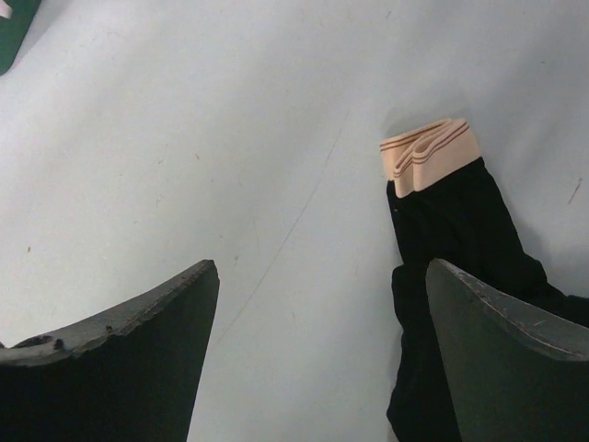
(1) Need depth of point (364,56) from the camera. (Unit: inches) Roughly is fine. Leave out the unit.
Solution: 15
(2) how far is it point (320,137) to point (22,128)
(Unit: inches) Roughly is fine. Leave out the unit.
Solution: 13
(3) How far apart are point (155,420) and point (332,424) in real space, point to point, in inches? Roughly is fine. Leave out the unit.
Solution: 10
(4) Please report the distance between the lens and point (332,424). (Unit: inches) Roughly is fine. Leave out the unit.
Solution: 12
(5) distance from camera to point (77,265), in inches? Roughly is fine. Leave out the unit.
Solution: 15
